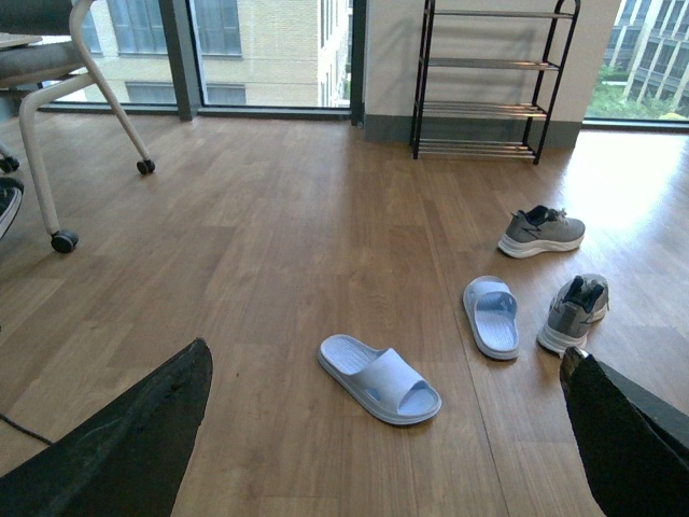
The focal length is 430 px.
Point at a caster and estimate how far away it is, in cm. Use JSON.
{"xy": [62, 241], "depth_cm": 112.2}
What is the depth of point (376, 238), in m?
1.165
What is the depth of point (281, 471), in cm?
59.8
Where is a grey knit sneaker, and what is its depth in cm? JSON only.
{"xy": [539, 231], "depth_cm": 110.9}
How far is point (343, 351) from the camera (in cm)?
79.3
